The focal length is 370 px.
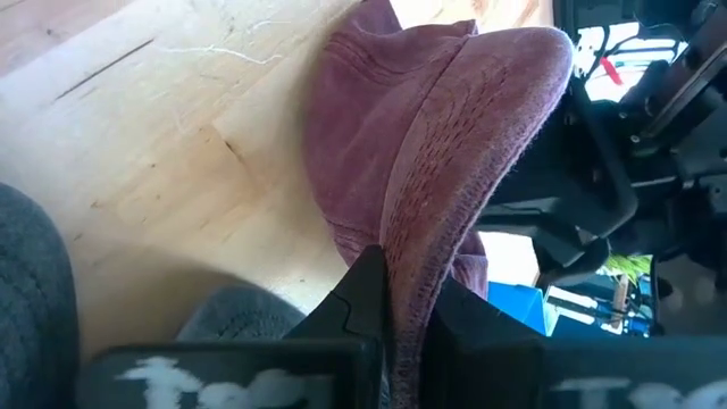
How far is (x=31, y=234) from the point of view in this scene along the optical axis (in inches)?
3.79

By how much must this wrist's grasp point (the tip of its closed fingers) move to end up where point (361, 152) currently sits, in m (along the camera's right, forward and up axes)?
(-0.011, 0.045, 0.041)

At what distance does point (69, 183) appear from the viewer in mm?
118

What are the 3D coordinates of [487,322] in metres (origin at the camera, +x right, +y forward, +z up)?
(0.021, 0.063, -0.020)

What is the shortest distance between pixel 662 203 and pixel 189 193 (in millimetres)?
181

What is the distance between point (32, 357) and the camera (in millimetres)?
101

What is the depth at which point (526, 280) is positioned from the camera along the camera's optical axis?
550mm

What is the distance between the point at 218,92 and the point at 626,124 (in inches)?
6.06

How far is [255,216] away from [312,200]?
0.119 ft

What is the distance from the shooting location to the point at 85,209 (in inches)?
4.84

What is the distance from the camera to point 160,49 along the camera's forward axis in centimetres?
13.1

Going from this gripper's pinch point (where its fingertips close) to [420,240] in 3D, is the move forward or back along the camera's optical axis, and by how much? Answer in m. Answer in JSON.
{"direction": "back", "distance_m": 0.037}

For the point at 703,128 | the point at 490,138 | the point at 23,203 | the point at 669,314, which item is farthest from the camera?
the point at 669,314

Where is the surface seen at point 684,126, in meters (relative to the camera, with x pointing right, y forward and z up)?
(0.105, 0.120, 0.026)

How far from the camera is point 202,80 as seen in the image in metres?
0.145

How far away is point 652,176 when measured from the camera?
12.3cm

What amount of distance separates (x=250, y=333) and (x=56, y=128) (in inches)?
4.08

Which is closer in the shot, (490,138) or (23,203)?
(490,138)

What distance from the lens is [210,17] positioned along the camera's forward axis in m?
0.142

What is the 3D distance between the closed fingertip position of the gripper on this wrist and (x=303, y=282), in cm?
11.0

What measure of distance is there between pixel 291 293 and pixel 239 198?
64mm

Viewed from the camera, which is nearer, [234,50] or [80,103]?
[80,103]

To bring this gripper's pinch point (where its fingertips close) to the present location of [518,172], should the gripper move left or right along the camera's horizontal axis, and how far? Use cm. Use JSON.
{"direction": "right", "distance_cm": 5.2}

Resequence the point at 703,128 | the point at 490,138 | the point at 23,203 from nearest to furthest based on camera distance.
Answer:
the point at 490,138
the point at 23,203
the point at 703,128

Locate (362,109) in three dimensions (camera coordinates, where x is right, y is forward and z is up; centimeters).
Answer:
(0.0, 16.7, 4.4)

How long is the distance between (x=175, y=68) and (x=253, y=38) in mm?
38

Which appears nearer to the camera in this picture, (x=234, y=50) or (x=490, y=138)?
(x=490, y=138)
